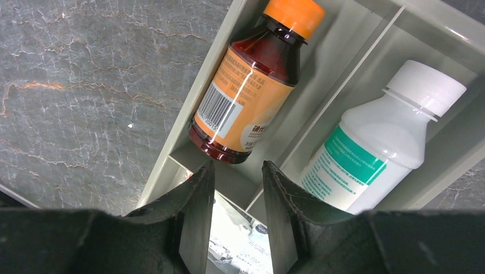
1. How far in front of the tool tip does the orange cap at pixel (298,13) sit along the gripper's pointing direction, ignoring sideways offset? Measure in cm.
Close to 4.1 centimeters.
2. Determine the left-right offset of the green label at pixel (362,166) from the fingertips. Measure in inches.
Should be 2.5 inches right.
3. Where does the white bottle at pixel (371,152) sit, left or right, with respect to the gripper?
Going by the photo, right.
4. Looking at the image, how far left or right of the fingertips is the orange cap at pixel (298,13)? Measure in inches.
1.2 inches right.
